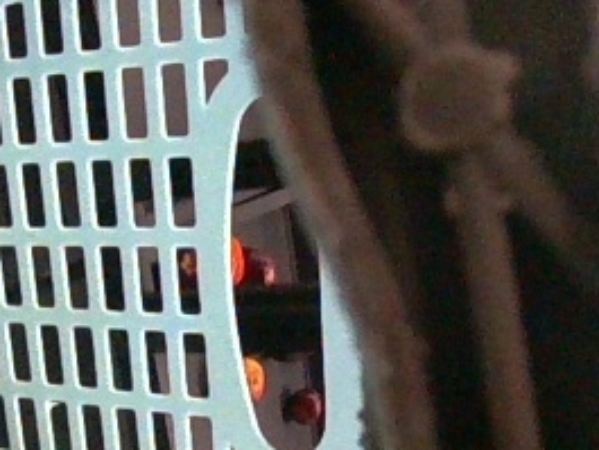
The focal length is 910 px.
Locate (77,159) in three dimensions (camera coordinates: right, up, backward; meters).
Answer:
(-0.073, 0.021, -0.307)

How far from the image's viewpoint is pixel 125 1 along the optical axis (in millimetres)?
297

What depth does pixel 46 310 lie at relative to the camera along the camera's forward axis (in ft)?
1.051

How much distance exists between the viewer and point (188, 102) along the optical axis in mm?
284

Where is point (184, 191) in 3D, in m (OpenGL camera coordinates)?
(-0.038, 0.010, -0.302)

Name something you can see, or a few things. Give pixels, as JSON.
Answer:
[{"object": "teal basket", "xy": [57, 247]}, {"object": "brown ribbed handle", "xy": [489, 365]}]

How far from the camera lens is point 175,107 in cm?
31.2

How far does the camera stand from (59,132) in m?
0.314

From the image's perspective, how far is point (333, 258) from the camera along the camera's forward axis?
8.3cm

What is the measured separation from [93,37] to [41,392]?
0.416 feet

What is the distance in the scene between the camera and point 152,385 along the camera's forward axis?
307 millimetres

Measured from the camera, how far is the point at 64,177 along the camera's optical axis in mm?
320
